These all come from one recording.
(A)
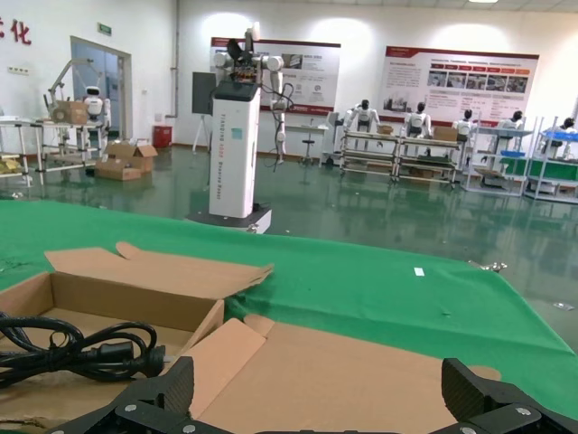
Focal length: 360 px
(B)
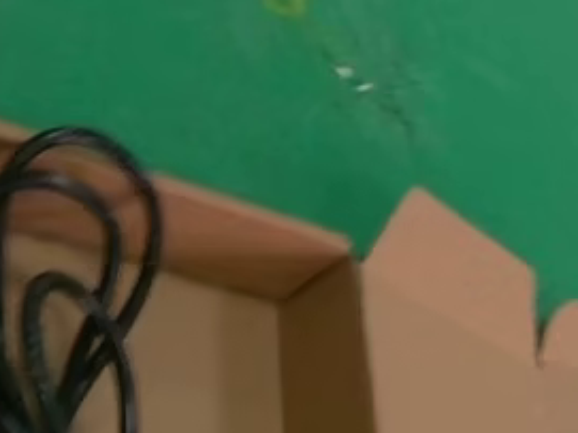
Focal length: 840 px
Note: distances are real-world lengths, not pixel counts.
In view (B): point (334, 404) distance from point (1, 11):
0.2 m
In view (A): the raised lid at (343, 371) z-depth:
0.4 m
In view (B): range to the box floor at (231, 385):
0.4 m
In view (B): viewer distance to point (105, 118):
0.4 m
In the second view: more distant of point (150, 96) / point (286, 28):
point (286, 28)
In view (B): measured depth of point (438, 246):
0.4 m
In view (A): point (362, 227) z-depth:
3.6 m
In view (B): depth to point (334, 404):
0.4 m
